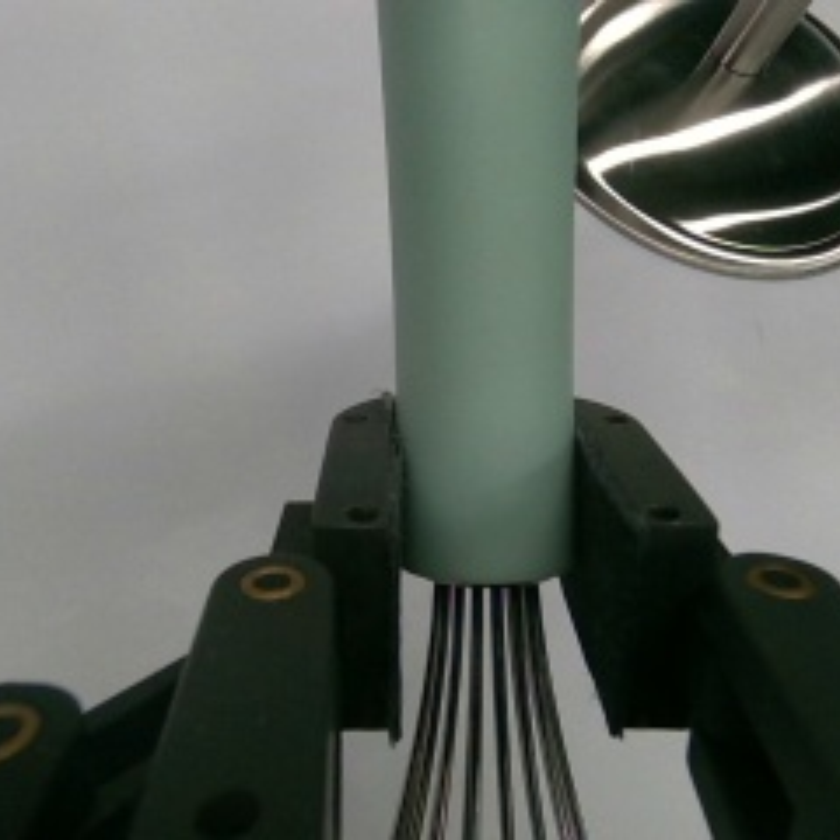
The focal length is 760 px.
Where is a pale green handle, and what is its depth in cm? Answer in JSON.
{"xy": [477, 54], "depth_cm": 8.0}
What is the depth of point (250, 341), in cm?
20.3
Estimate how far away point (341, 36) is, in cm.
25.2
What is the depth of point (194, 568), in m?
0.18
